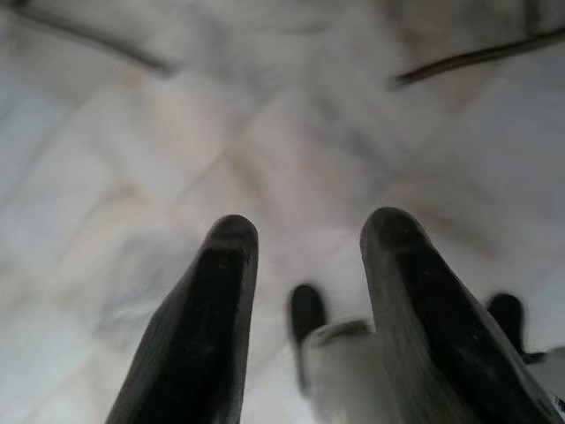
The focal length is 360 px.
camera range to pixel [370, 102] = 78.2 cm
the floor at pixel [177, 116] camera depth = 74.7 cm
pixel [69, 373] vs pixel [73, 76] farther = Pixel [73, 76]
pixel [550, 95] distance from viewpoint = 79.6 cm
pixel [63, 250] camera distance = 69.2 cm
